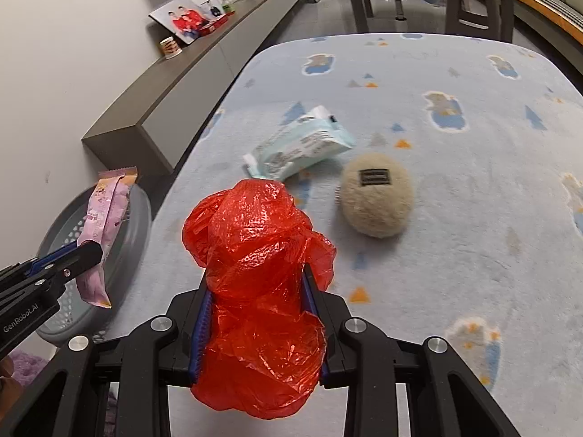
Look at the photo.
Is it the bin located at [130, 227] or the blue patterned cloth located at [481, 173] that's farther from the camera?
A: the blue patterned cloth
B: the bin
B
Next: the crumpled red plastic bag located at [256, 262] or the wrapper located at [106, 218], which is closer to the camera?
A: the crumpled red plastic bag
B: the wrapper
A
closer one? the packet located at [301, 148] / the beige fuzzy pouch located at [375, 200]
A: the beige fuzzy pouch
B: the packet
A
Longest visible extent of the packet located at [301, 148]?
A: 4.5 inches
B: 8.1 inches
A
